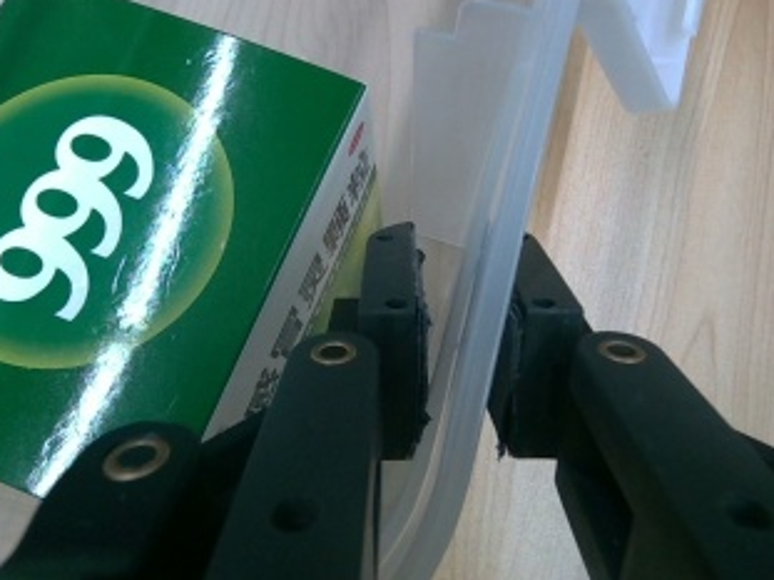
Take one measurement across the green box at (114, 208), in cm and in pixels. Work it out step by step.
Actual size ≈ 8.6 cm
Edges: (11, 485), (185, 21)
Size in the image = √((185 - 11)² + (485 - 21)²) = 496 px
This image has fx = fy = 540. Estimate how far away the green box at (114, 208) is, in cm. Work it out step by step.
Distance from the camera = focal length × actual size / size in the image = 540 × 8.6 / 496 = 9.4 cm
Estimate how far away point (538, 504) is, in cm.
15.5
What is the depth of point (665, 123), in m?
0.188
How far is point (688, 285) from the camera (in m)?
0.173
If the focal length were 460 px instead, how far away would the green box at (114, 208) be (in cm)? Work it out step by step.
Distance from the camera = focal length × actual size / size in the image = 460 × 8.6 / 496 = 8.0 cm
